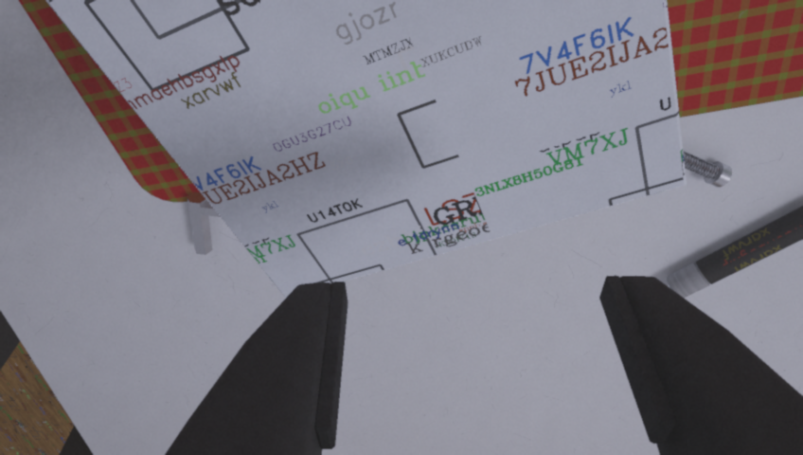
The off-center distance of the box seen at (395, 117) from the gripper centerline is 13 mm left.
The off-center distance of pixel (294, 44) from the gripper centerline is 34 mm left.
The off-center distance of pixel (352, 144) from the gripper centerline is 23 mm left.
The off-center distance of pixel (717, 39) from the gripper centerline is 95 mm right.
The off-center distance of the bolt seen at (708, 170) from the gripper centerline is 107 mm right.
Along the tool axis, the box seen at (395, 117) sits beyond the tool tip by 49 mm.
